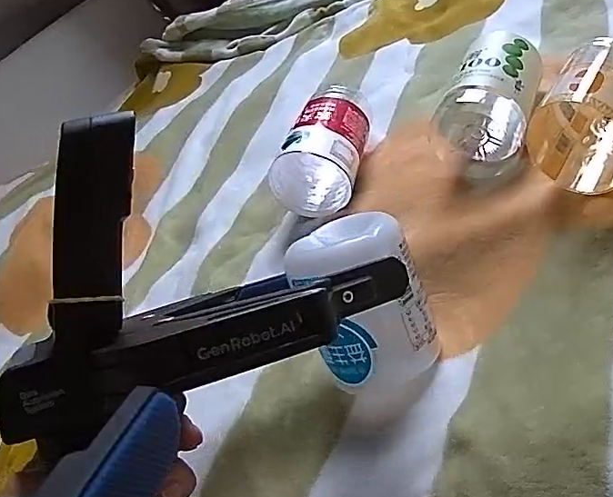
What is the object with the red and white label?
It looks like a clear plastic bottle lying on its side.

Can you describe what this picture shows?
A hand-held black gripper is closed around a white container on a patterned cloth, with several clear containers lying nearby.

The spot at (379, 317) is how far from point (445, 86) in millimetres? A rough figure will do.
320 millimetres

Between the spot at (379, 317) and point (62, 250), which is nearer the lens?
point (62, 250)

Distance of point (66, 21) from the lens in millimetres? A rough figure will do.
1160 millimetres

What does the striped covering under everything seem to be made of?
Soft fabric

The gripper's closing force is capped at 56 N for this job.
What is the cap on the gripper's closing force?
56 N

